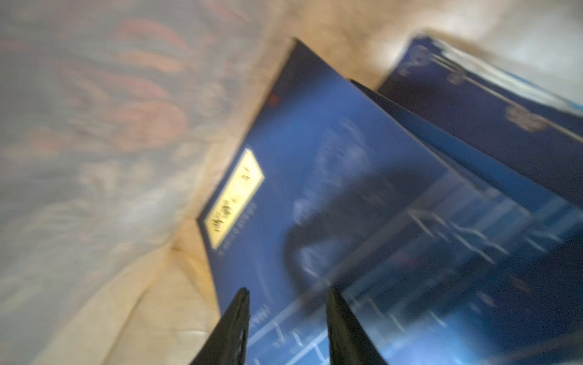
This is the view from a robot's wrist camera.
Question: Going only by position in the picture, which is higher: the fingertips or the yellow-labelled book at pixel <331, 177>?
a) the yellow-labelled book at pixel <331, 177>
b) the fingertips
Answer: a

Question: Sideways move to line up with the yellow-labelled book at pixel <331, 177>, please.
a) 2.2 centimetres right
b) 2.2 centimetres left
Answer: a

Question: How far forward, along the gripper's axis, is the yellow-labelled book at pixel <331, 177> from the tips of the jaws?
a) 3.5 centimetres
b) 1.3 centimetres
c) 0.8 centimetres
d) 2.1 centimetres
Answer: a

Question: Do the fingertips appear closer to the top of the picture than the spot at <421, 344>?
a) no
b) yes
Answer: b

